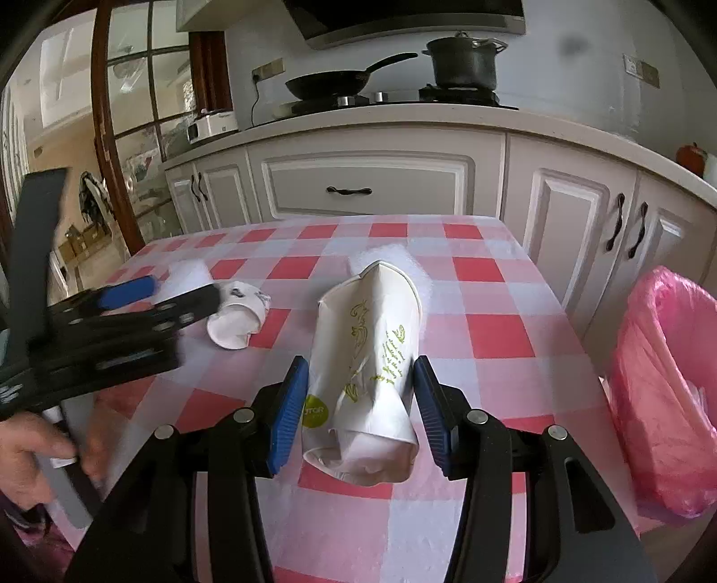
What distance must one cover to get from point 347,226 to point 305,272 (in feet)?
0.47

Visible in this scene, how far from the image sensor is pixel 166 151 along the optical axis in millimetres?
1170

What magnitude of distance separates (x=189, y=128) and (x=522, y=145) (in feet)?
4.93

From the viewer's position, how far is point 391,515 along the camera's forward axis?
0.385ft

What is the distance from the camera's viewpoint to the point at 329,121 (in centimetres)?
54.1

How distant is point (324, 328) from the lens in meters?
0.14

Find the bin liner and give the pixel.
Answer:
(663,403)

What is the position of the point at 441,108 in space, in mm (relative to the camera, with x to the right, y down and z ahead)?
(153, -353, 416)

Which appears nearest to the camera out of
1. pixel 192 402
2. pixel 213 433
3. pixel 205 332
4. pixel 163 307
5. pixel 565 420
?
pixel 213 433

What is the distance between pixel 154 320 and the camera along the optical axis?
0.348 ft

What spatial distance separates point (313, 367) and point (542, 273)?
1.941 feet

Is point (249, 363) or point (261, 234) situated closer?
point (249, 363)

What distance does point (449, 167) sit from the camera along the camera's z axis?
1.657 feet

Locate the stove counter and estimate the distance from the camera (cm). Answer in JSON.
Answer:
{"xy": [381, 119], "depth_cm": 48.7}

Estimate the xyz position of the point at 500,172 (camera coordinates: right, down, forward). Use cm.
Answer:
(27.5, -24.3, 45.5)

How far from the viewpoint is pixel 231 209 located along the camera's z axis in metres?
0.94

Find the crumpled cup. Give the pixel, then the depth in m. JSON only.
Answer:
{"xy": [363, 372], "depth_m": 0.105}

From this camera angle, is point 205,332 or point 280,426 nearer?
point 280,426

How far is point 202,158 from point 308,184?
1.801 feet

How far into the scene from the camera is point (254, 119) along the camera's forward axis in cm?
126.3
